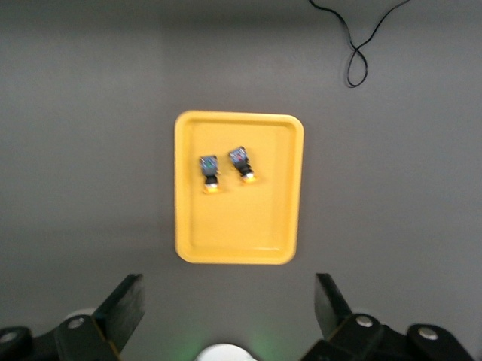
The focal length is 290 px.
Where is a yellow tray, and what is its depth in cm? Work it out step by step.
Position in the image: (245, 223)
Opposite edges: (236, 263), (239, 113)
Span in pixels = sqrt((239 - 236)^2 + (263 - 113)^2) = 150 px
Actual span: about 33.7 cm
Distance from the camera = focal length * actual span / span in pixels = 290 * 33.7 / 150 = 65.2 cm
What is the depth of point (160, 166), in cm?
64.3
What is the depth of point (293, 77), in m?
0.612
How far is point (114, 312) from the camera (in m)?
0.118
